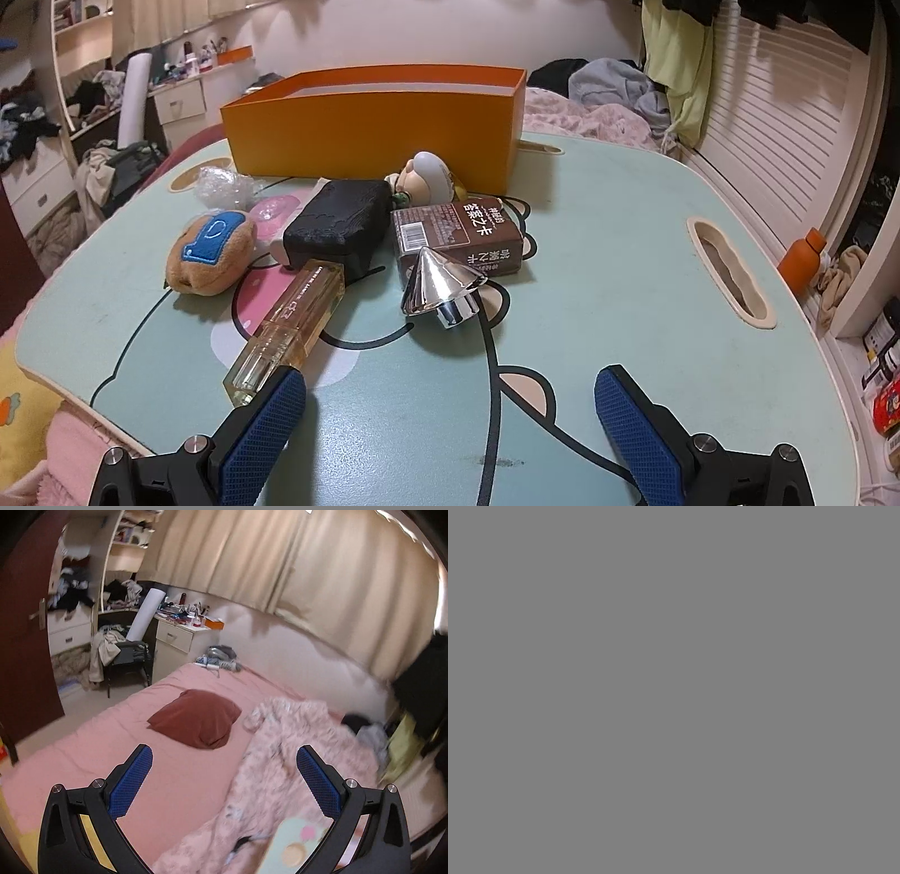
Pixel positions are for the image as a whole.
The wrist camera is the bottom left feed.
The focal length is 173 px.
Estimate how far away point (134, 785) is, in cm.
7.9
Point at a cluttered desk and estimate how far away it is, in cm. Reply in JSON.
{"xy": [179, 627], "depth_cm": 123.6}
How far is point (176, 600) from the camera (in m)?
1.56
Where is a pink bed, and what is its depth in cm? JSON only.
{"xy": [98, 756], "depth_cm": 54.3}
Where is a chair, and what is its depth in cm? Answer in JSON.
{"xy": [126, 655], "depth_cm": 128.8}
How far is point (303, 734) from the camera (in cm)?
95.3
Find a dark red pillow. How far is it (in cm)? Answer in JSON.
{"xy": [196, 719], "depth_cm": 78.6}
